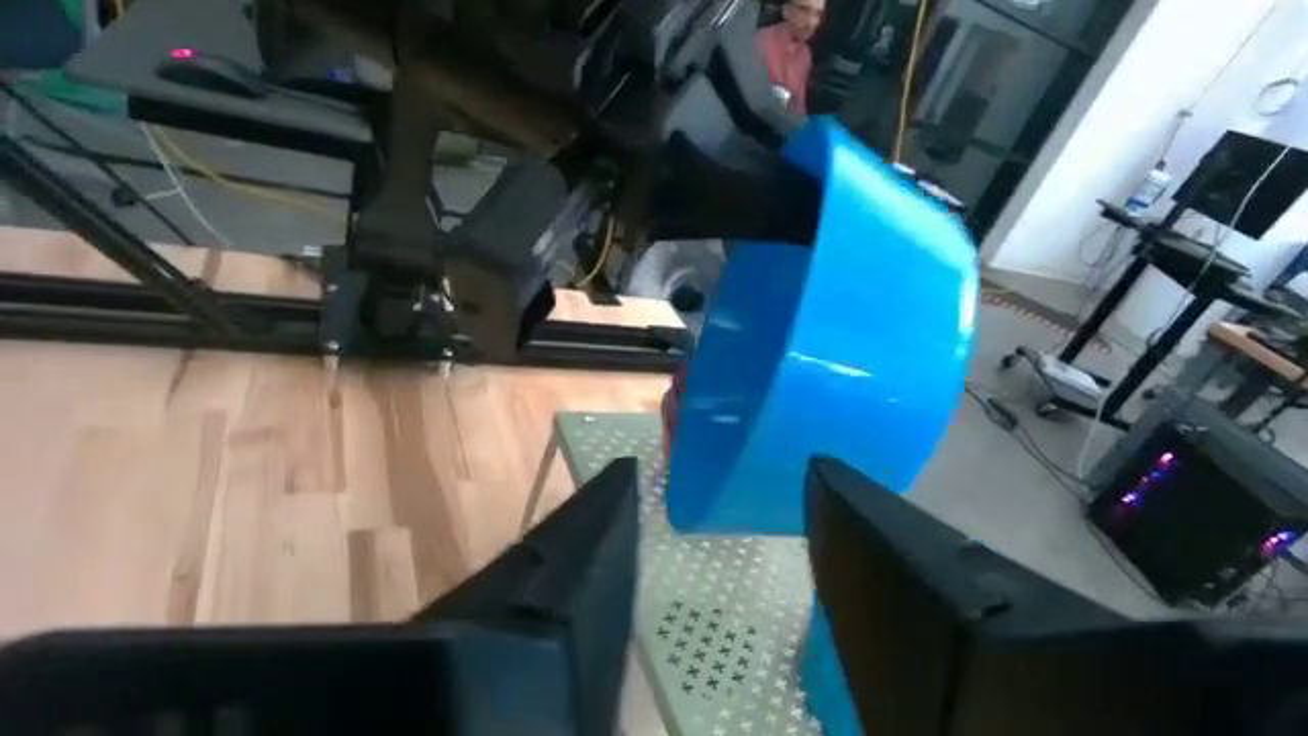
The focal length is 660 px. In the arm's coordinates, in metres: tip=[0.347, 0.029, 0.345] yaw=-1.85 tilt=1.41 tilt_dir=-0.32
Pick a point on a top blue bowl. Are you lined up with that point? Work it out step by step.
Top blue bowl: pixel (828, 364)
Going straight down, the gripper lands: below the picture
Error right in the picture ≈ 0.040 m
Error up in the picture ≈ 0.081 m
Picture right, in the arm's axes = (cos(yaw), sin(yaw)) = (cos(-1.85), sin(-1.85)) = (-0.276, -0.961)
Picture up, in the arm's axes = (-sin(yaw), cos(yaw)) = (0.961, -0.276)
Move = error right * picture right + error up * picture up = 0.040 * (-0.276, -0.961) + 0.081 * (0.961, -0.276) = (0.067, -0.061) m
New position = tip + move = (0.347, 0.029) + (0.067, -0.061) = (0.414, -0.032) m
Length of the move = sqrt(0.067^2 + (-0.061)^2) = 0.091 m
Lined up (within 0.02 m)? 0.091 >= 0.02, so no
